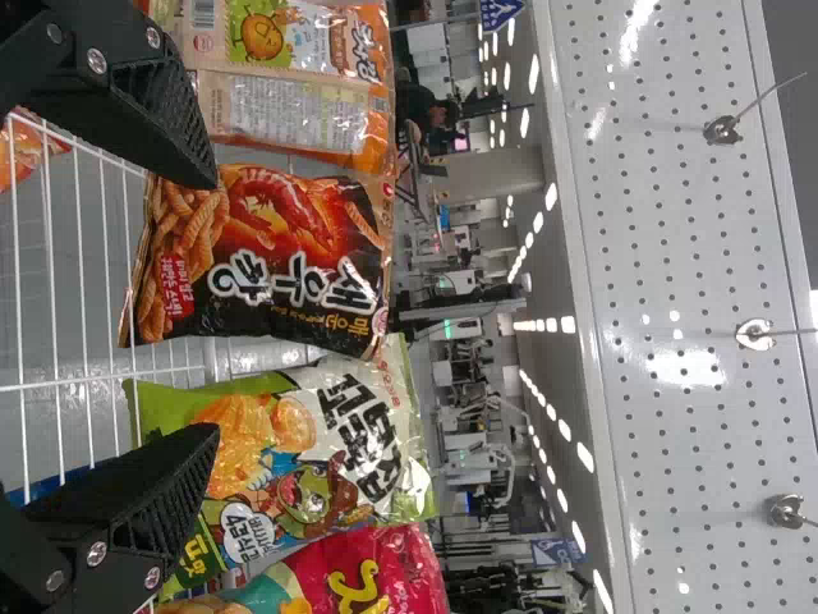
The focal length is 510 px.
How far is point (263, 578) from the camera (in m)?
0.40
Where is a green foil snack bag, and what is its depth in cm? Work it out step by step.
Location: (322, 454)
Edges: (266, 374), (303, 542)
Size in pixels = sqrt((303 - 266)^2 + (542 - 374)^2) = 172 px
True size ≈ 13.4 cm
Distance = focal length * true size / size in pixels = 510 * 13.4 / 172 = 39.7 cm
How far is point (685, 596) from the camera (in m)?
0.41
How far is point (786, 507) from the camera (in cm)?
40.0
